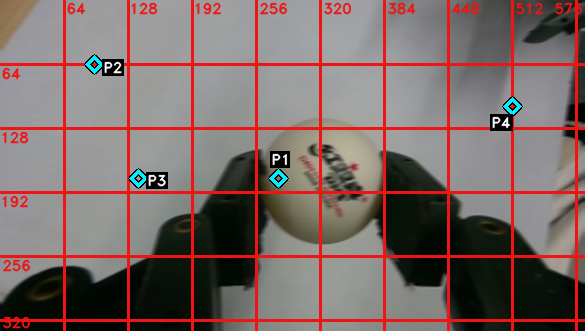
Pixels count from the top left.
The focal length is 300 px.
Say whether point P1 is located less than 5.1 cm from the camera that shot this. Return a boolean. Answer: False
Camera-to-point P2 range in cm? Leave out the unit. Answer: 27.2
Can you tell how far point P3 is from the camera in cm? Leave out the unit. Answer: 24.6
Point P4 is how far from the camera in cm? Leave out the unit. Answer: 26.7
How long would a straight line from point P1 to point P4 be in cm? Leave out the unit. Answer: 28.2
